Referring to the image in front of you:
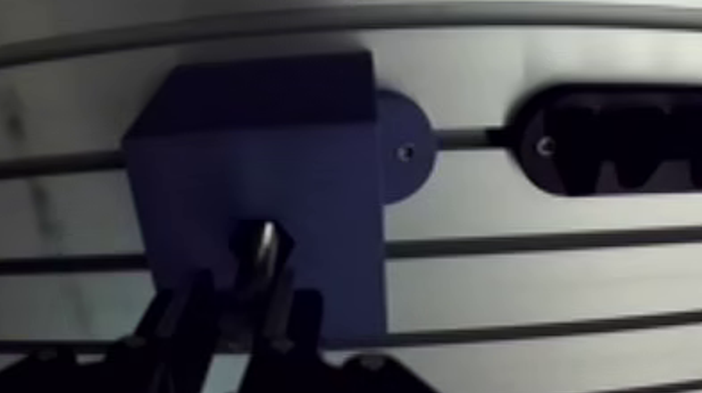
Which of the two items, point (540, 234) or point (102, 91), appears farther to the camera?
point (540, 234)

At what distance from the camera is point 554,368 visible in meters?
0.324

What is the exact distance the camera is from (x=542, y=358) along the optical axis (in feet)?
1.052

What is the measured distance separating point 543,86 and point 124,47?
0.162 metres

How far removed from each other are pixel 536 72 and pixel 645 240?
0.099 meters

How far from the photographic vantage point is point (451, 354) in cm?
31.8

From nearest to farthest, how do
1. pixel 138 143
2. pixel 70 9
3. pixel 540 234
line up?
pixel 138 143
pixel 70 9
pixel 540 234

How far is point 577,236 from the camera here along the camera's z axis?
0.292 metres

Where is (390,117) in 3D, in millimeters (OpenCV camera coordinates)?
(14, -29, 252)

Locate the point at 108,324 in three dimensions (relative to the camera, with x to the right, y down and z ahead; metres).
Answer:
(-0.117, 0.060, 0.311)

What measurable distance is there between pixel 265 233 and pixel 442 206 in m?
0.102

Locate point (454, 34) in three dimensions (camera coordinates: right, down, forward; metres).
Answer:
(0.038, -0.060, 0.246)

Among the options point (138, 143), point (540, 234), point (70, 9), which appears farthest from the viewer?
point (540, 234)

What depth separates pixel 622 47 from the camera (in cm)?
24.6

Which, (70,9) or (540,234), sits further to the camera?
(540,234)

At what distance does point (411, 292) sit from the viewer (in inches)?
11.82

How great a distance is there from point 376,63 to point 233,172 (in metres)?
0.083

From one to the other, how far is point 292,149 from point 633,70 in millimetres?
145

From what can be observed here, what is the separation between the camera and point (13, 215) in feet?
0.927

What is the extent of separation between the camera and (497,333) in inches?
12.51

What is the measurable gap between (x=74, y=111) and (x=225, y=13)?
7.5cm

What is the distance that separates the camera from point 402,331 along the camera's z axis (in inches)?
12.22

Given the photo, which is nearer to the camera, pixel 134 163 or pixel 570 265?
pixel 134 163
